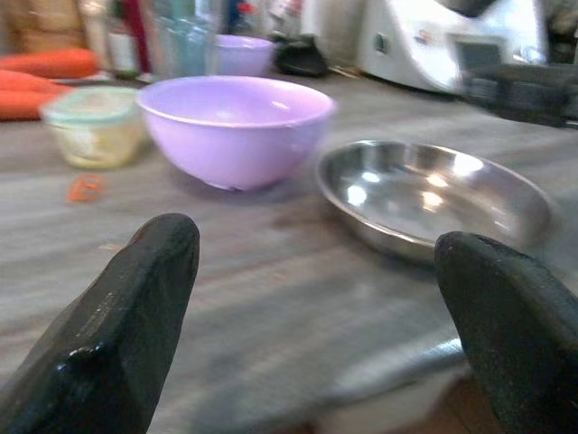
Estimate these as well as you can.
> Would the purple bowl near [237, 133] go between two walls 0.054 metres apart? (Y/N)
N.
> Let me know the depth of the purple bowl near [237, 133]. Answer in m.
0.213 metres.
